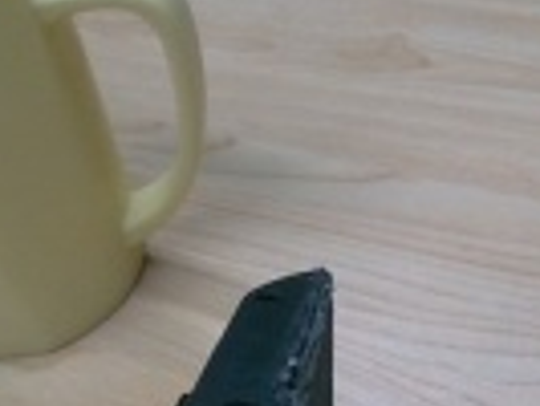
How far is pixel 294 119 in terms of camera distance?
0.321 m

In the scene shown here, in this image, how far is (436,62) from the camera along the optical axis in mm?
327

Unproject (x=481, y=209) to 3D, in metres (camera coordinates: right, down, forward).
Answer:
(0.064, 0.002, 0.261)

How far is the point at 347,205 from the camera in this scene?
27.8 cm

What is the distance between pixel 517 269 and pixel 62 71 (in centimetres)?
12.7

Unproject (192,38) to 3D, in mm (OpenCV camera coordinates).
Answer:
(-17, -39, 227)

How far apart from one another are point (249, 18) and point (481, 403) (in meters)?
0.226

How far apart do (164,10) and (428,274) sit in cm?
9.7

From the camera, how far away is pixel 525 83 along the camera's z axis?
30.5 centimetres

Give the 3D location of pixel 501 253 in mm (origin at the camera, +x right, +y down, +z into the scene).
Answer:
(66, 14, 245)

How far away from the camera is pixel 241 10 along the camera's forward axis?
394mm

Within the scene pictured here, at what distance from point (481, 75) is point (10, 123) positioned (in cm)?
16.7

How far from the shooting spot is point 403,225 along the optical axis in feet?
0.867

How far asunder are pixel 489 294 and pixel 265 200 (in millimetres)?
86

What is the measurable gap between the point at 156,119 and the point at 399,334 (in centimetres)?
15.0

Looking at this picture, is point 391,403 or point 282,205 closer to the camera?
point 391,403

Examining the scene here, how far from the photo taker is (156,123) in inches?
13.46

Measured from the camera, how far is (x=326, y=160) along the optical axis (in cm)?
29.8

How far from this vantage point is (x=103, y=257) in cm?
25.4
